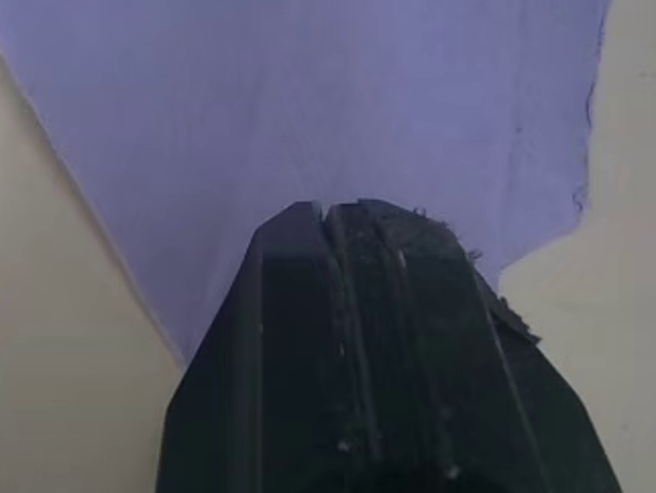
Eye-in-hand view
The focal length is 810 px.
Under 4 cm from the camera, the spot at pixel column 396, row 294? nope
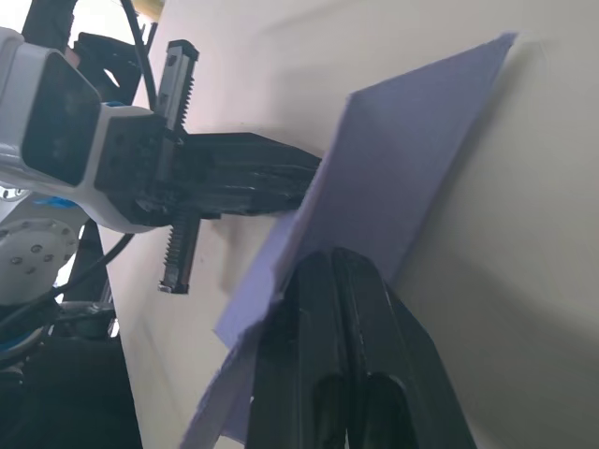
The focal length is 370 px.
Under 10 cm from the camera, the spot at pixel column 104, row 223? nope
